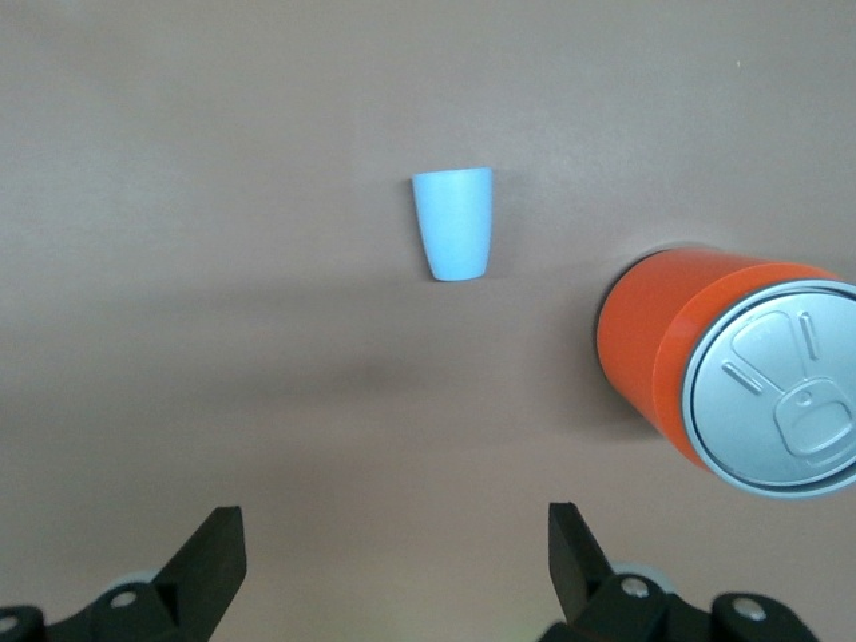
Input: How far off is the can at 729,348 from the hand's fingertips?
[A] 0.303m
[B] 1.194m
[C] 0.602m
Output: [A]
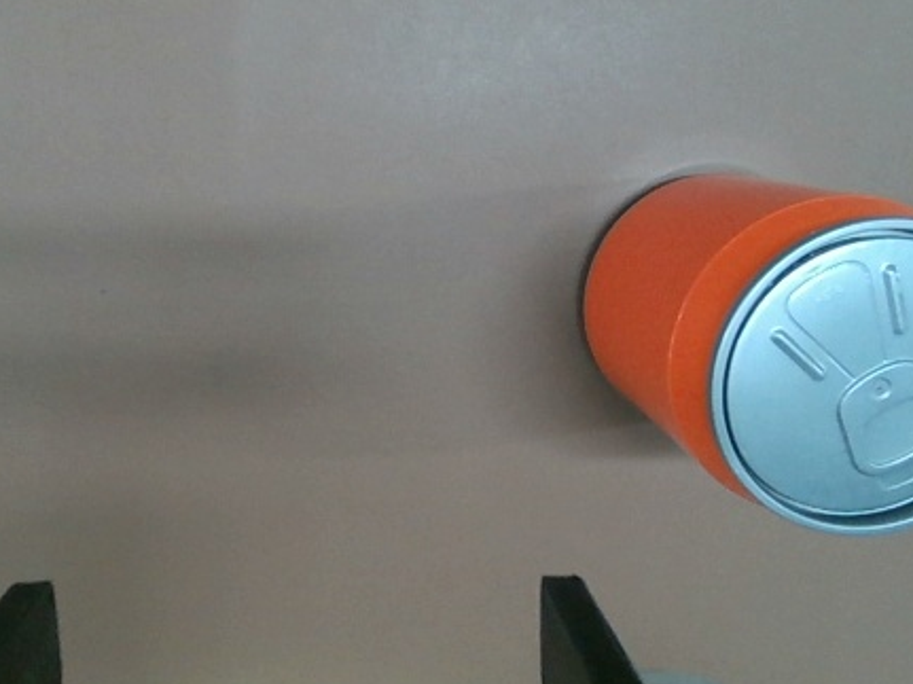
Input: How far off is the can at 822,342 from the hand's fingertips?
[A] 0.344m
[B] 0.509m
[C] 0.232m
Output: [A]
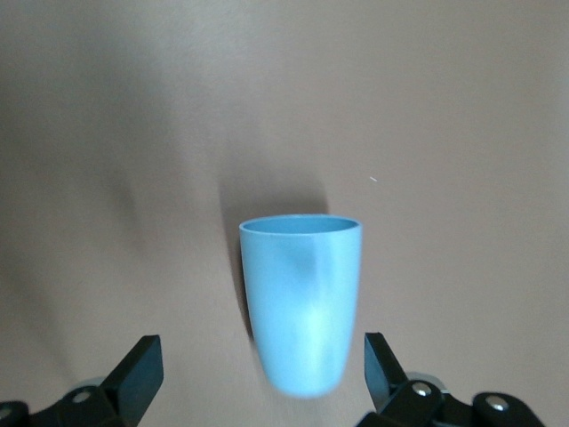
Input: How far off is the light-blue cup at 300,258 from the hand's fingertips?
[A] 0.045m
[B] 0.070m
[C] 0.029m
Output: [B]
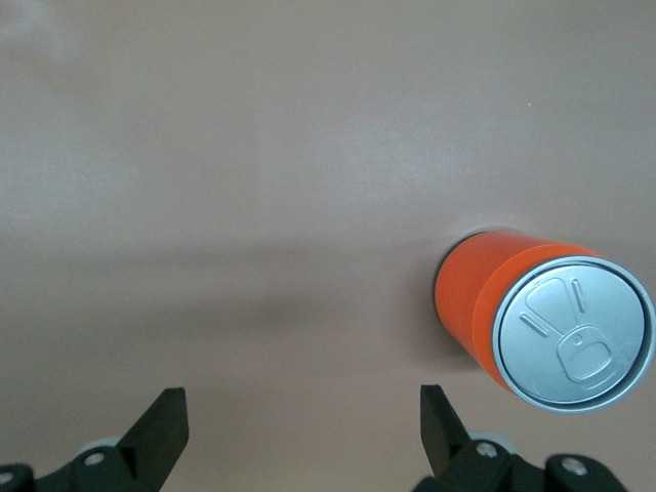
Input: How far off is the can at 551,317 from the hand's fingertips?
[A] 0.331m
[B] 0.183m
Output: [A]
